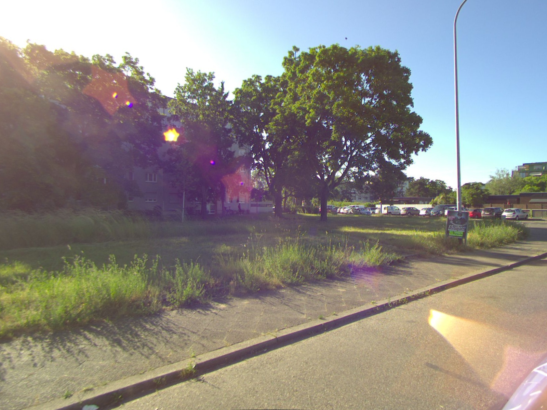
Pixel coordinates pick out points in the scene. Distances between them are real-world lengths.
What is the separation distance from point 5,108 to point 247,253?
1905cm

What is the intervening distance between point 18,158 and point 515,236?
2617cm

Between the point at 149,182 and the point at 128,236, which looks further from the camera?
the point at 149,182

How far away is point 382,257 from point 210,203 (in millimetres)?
47971

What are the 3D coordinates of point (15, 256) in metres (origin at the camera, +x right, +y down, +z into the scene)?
(-6.53, 1.25, 8.57)

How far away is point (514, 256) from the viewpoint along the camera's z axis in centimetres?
991

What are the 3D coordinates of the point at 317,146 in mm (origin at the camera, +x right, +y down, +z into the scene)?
(3262, -4179, 25260)

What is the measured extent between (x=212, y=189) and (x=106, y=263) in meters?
34.4

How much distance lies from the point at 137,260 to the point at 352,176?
20.2 meters

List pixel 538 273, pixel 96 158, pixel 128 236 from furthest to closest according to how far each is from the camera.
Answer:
pixel 96 158 → pixel 128 236 → pixel 538 273

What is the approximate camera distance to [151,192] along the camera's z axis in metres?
46.9

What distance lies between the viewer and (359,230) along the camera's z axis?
1799 cm

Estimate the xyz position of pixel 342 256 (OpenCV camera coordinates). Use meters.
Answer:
(1.67, 1.18, 8.20)

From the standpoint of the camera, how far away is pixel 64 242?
11121 mm

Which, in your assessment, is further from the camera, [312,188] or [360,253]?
[312,188]

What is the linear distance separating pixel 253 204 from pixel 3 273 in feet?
214

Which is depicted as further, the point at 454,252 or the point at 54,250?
the point at 454,252

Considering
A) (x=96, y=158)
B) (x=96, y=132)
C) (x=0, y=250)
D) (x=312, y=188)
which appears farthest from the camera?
(x=312, y=188)

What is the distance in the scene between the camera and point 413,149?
23.9 meters

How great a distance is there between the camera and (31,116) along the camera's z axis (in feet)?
74.3

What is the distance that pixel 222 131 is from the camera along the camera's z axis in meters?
40.9

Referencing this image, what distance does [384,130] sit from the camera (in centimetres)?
2708

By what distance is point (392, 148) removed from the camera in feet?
75.4
